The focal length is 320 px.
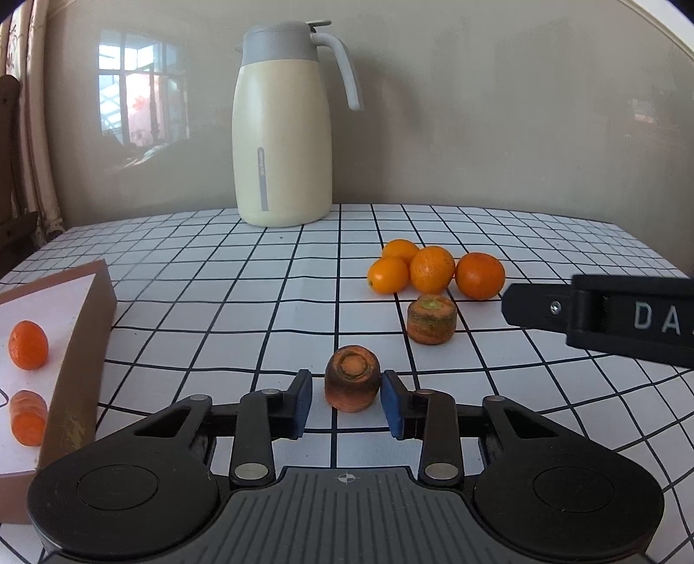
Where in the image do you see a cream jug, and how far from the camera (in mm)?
(282,147), 345 mm

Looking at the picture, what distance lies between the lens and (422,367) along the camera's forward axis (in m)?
0.19

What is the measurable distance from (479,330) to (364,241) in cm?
17.9

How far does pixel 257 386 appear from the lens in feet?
0.58

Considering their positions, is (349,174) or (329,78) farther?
(349,174)

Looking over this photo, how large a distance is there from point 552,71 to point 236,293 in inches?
24.29

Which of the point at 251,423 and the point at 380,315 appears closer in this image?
the point at 251,423

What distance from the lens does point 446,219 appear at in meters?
0.43

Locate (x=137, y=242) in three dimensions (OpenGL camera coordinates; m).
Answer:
(-0.289, 0.077, -0.377)

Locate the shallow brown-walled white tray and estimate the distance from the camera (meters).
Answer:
[80, 360], 0.140 meters

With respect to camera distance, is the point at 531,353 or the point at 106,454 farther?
the point at 531,353

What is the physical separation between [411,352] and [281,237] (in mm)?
231

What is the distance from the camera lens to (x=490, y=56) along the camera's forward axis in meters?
0.38

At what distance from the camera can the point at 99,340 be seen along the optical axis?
18.2 cm

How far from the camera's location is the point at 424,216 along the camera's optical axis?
436mm

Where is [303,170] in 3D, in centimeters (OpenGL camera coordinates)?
(-5.2, 15.5, -36.8)

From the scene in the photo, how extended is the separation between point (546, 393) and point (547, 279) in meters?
0.17

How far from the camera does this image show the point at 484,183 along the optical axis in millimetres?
495

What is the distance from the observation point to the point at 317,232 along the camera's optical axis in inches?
15.04
